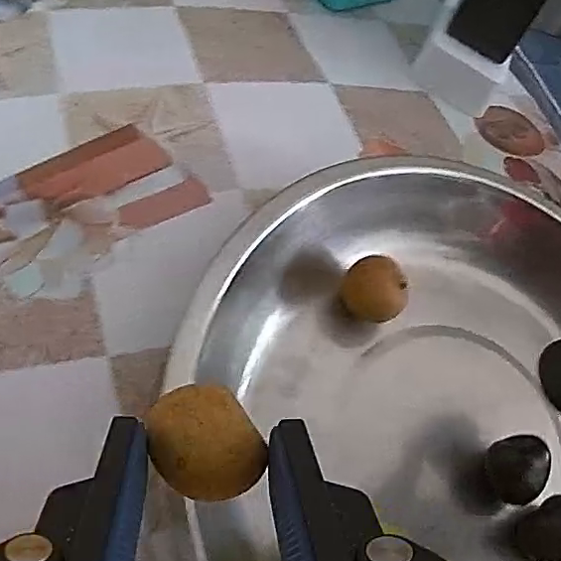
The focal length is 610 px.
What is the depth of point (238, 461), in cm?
11.8
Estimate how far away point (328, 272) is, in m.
0.23
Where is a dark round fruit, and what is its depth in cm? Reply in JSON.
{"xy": [517, 465], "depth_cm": 19.0}
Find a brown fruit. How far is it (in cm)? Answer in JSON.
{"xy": [209, 451], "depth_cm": 11.8}
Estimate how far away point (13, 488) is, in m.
0.18
